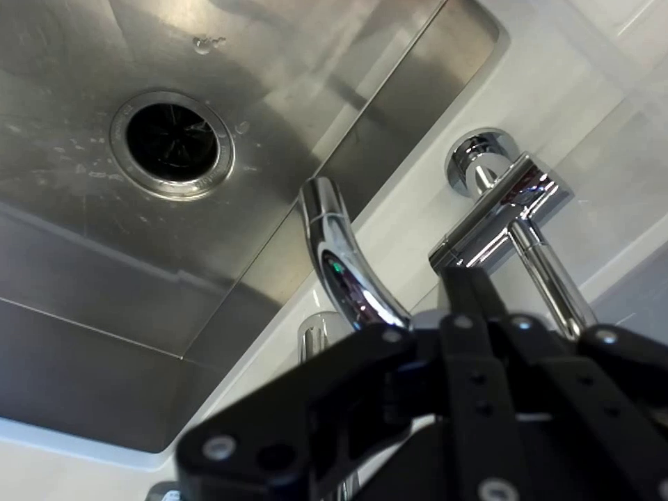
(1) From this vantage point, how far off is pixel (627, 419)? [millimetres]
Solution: 83 mm
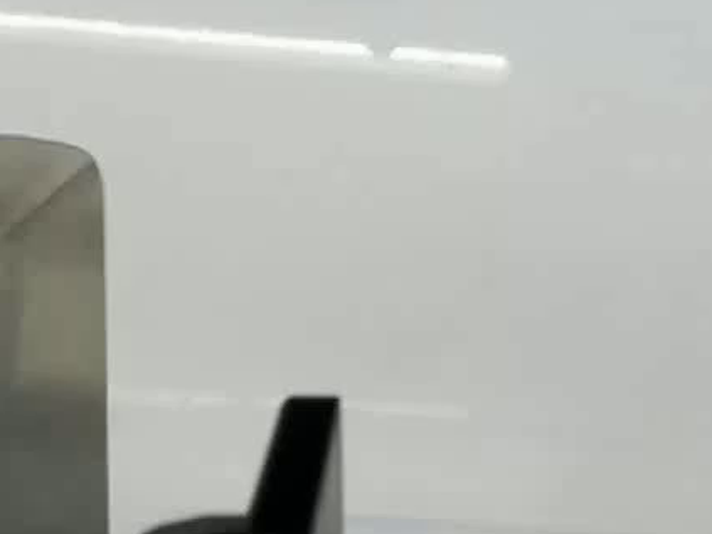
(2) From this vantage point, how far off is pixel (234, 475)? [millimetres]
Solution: 527 mm
